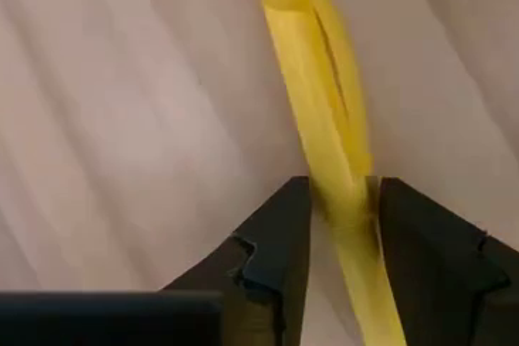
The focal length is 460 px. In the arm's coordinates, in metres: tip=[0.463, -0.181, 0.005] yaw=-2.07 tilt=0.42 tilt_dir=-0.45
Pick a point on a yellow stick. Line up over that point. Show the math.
Yellow stick: at (319, 71)
Where the gripper would land: (351, 195)
Offset right in the picture ~ -0.008 m
Offset up in the picture ~ 0.027 m
Picture right, in the arm's axes = (cos(yaw), sin(yaw)) = (cos(-2.07), sin(-2.07)) = (-0.479, -0.878)
Picture up, in the arm's axes = (-sin(yaw), cos(yaw)) = (0.878, -0.479)
Move = offset right * picture right + offset up * picture up = -0.008 * (-0.479, -0.878) + 0.027 * (0.878, -0.479) = (0.028, -0.006) m
Goal = tip + move = (0.463, -0.181) + (0.028, -0.006) = (0.491, -0.187) m
Length of the move = sqrt(0.028**2 + (-0.006)**2) = 0.029 m
Already lined up (within 0.02 m)? 0.029 >= 0.02, so no
